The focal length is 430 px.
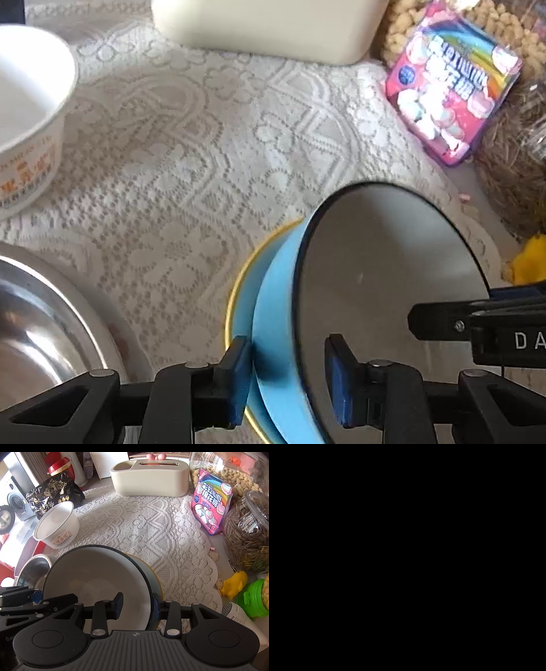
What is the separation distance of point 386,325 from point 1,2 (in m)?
0.401

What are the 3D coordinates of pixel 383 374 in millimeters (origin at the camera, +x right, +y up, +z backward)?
(27, -37, -98)

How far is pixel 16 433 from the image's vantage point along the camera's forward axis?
0.201 feet

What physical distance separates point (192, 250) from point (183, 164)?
3.04 inches

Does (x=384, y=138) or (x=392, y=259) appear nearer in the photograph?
(x=392, y=259)

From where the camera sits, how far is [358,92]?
44.5 centimetres

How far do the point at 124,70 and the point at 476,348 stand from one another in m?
0.369

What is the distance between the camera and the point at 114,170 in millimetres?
307

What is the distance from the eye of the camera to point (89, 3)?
17.12 inches

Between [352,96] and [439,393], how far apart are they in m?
0.390

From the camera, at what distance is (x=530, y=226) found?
1.215ft

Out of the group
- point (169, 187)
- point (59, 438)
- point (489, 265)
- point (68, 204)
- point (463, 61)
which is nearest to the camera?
point (59, 438)

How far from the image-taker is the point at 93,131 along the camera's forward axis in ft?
1.058

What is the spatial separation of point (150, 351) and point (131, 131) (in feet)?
0.595

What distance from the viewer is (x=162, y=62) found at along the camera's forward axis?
39.6 cm

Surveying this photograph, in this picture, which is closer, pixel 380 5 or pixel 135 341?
pixel 135 341

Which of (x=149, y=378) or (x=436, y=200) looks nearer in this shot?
(x=149, y=378)

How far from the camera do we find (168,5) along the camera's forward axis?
381 mm

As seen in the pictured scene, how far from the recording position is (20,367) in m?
0.199

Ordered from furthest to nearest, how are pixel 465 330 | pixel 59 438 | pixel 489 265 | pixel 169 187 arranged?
pixel 489 265 > pixel 169 187 > pixel 465 330 > pixel 59 438

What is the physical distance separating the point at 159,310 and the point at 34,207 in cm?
11.8

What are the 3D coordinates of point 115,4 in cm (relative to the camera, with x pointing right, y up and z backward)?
(-18.9, 26.1, -44.6)

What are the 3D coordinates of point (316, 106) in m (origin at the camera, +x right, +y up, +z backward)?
(0.042, 0.113, -0.412)
